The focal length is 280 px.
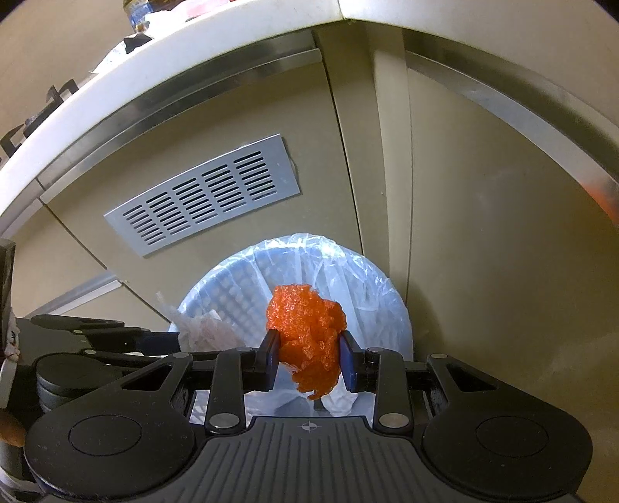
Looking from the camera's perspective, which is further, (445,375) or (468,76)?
(468,76)

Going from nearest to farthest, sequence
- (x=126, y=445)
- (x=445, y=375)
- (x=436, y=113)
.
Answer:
(x=126, y=445)
(x=445, y=375)
(x=436, y=113)

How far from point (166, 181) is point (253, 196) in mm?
100

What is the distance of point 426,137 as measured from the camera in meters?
0.190

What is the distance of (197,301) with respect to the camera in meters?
0.308

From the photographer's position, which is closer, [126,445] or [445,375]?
[126,445]

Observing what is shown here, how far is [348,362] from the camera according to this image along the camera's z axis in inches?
4.15

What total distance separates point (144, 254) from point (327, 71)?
307 mm

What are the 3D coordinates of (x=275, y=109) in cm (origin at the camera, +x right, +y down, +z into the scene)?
(-3.0, -14.8, 24.4)

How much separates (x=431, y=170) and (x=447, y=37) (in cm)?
13.2

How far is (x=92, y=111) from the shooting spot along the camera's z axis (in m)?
0.172

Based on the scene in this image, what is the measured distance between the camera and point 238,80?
212 millimetres

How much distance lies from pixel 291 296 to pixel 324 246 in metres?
0.158

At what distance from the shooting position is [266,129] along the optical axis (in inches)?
10.17

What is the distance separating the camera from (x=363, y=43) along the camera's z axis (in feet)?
0.669

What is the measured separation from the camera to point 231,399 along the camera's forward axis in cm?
6.5

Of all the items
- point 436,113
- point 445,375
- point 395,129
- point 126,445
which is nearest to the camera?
point 126,445

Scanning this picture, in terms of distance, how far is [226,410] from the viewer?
0.061 meters

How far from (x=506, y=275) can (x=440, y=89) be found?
12.0cm

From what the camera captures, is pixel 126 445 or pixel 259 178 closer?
pixel 126 445

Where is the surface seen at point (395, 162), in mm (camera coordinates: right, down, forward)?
(92, -109, 280)

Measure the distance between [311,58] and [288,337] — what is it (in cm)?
23.1

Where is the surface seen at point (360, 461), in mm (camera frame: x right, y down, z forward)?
(10, 36, 45)
